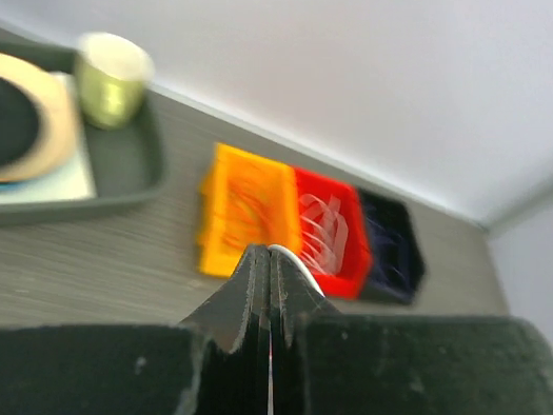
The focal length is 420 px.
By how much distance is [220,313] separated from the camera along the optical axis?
0.087 m

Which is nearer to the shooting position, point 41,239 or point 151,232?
point 41,239

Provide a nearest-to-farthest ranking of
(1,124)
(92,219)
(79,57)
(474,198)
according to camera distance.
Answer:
(1,124) < (92,219) < (79,57) < (474,198)

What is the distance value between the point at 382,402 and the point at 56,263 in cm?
50.8

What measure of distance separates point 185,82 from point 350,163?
14.44 inches

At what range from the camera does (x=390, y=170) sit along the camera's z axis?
883 millimetres

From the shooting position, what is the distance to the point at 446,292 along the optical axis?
77.3 cm

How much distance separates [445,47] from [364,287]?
40.2 cm

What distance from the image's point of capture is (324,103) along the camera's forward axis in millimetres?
753

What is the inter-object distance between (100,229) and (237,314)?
0.476m

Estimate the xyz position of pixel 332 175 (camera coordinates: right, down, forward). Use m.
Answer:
(0.109, -0.063, 0.807)

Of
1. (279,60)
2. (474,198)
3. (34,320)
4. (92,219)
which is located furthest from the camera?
(474,198)

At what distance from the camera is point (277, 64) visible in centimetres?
69.2

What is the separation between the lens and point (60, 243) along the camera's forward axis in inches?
18.87

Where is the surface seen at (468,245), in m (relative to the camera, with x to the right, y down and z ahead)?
(0.418, 0.084, 0.896)

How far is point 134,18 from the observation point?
63.5 centimetres

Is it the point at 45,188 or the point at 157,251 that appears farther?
the point at 157,251

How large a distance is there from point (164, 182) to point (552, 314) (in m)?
0.789

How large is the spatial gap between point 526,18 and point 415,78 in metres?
0.177

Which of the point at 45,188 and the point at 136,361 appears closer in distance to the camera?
the point at 136,361

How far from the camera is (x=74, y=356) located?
3.2cm

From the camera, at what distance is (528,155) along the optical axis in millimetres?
836

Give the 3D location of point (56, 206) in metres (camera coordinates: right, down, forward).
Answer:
(-0.235, -0.001, 0.439)
